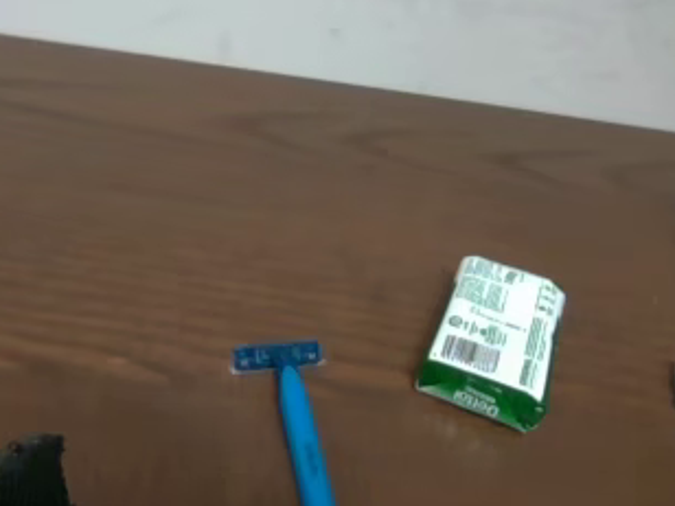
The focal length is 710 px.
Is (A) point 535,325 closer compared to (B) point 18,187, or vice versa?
(A) point 535,325

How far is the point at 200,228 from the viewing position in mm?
414

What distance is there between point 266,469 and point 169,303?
10.9cm

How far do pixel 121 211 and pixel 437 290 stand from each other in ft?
0.61

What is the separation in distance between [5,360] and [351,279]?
171 mm

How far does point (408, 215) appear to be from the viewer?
0.45 metres

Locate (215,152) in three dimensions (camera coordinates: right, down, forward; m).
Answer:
(-0.081, -0.068, 0.485)

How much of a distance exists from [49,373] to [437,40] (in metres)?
0.41

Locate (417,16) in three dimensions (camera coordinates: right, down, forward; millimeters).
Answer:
(66, -195, 574)

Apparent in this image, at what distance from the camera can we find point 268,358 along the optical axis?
33.0 centimetres

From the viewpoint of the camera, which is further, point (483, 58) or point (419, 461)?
point (483, 58)

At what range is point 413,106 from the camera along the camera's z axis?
591mm

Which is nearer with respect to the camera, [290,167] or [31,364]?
[31,364]

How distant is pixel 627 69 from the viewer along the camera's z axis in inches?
23.56

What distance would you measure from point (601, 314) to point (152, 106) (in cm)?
34.3

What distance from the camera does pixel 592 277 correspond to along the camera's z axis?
0.43 m

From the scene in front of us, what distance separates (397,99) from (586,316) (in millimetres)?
279

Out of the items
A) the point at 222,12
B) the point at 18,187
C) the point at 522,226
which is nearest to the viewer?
the point at 18,187

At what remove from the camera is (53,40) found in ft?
1.95

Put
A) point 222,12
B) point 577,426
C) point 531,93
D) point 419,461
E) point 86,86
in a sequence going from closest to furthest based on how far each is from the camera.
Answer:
point 419,461
point 577,426
point 86,86
point 222,12
point 531,93

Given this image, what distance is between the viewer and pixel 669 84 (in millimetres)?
607

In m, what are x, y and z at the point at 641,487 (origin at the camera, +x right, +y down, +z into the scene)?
(0.132, 0.102, 0.304)

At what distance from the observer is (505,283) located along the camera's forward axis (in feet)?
1.18
